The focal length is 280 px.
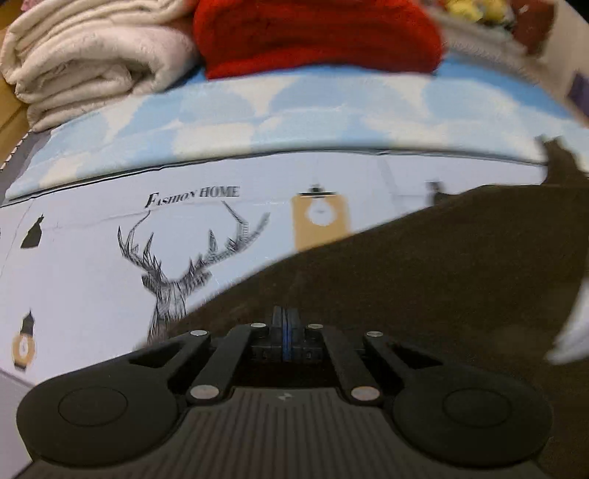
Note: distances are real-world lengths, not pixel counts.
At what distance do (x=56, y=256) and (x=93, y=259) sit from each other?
83 millimetres

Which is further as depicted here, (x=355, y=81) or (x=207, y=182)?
(x=355, y=81)

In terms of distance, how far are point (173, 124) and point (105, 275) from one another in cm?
28.5

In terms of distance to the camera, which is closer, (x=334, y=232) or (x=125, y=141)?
(x=334, y=232)

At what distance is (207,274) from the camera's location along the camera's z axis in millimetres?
265

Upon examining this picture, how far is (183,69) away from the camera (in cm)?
47.5

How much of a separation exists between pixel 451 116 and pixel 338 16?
11.84 inches

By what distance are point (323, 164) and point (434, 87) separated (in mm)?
396

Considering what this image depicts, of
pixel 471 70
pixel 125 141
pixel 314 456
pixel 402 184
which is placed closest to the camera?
pixel 314 456

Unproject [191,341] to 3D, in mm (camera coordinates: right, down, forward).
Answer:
(-35, 34, 89)

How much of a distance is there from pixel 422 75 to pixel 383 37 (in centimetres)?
13.5

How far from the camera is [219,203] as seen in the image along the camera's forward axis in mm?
314

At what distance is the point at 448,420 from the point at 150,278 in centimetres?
28.4

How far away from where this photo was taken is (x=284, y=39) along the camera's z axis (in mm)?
457

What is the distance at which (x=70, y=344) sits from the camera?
21.8cm

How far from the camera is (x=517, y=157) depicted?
14.66 inches

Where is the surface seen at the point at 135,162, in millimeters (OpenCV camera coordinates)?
(-236, -129, 363)

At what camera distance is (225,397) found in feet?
0.197

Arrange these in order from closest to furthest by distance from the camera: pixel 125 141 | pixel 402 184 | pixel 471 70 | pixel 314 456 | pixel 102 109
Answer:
pixel 314 456 → pixel 402 184 → pixel 125 141 → pixel 102 109 → pixel 471 70

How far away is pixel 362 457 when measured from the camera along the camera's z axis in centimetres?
3.9

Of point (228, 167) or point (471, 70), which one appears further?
point (471, 70)

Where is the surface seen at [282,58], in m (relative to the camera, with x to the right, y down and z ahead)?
(-0.014, -0.400, 0.492)

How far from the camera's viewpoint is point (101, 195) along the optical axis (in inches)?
13.28
